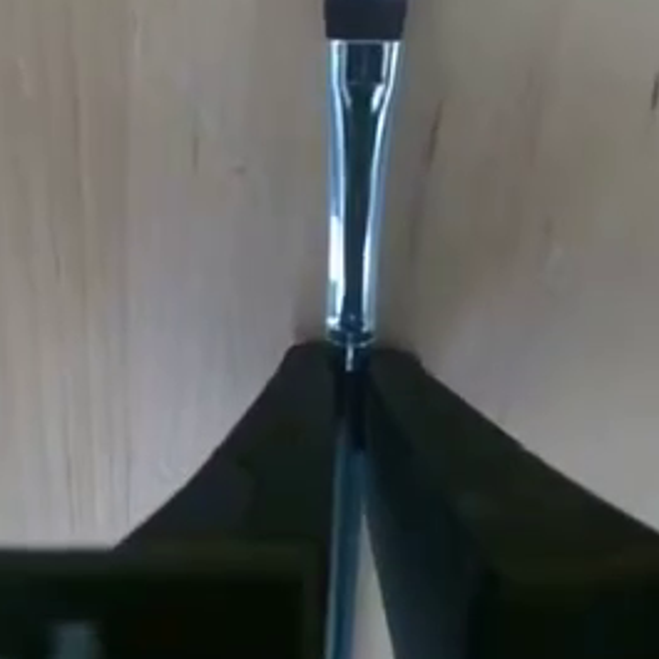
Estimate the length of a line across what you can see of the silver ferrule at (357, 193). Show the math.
Actual size ~ 3.9 cm
Endpoints: (348, 364), (365, 43)
Size in the image = sqrt((365 - 348)**2 + (364 - 43)**2) = 321 px
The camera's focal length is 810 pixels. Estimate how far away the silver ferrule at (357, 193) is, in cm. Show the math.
Depth = focal length * actual size / size in the image = 810 * 3.9 / 321 = 9.8 cm
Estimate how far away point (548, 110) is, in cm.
9.2
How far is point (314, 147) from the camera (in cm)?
9.4
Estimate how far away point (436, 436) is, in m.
0.078
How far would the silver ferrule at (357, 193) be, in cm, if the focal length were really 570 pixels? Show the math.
Depth = focal length * actual size / size in the image = 570 * 3.9 / 321 = 6.9 cm
